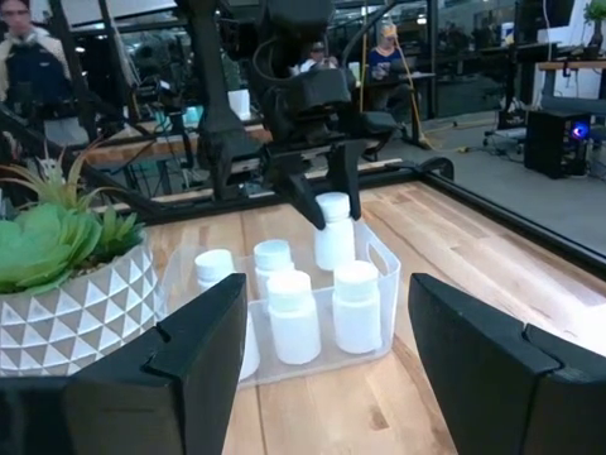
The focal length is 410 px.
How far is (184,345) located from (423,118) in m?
5.121

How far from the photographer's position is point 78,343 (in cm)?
28.0

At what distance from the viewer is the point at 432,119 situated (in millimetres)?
4877

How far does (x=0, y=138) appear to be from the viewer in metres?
0.639

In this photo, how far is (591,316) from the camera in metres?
0.376

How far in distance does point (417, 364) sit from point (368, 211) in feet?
1.224

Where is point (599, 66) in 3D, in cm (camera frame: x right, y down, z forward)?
(213.3, -115.9, 294.4)

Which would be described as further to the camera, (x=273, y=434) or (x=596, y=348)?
(x=596, y=348)

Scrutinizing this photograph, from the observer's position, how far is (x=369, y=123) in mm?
398

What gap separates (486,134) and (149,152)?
3.694m

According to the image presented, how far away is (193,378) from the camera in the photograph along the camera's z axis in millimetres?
67

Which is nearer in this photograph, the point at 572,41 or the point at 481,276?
the point at 481,276

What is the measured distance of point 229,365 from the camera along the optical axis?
0.089m

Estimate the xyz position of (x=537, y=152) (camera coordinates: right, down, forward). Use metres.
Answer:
(1.933, -0.620, 3.383)

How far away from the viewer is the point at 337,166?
0.400m

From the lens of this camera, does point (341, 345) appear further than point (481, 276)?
No

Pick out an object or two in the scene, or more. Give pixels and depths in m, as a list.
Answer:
- bottle (335, 240): 0.397 m

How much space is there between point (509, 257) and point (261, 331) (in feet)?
1.089
